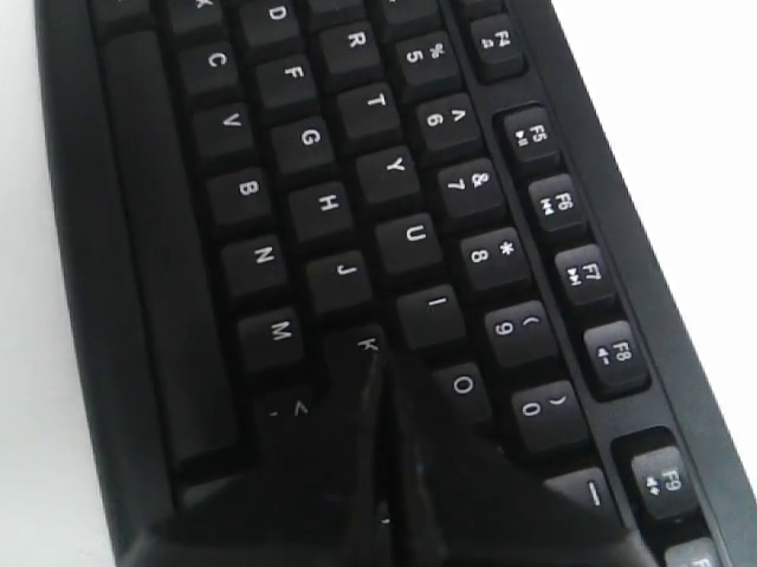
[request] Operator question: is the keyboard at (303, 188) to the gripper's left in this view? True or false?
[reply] True.
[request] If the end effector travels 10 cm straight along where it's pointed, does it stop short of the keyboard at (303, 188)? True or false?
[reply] False.
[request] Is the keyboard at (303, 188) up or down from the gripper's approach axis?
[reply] Up.
